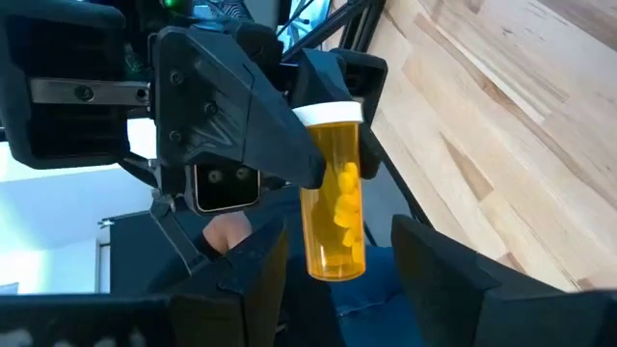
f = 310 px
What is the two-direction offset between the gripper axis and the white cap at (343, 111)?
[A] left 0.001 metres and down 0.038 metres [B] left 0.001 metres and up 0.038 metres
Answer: [B]
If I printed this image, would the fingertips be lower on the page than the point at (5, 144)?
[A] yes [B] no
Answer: [A]
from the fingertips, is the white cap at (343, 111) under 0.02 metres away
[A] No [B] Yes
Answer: [A]
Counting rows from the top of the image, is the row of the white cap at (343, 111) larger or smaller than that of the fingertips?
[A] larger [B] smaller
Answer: [B]
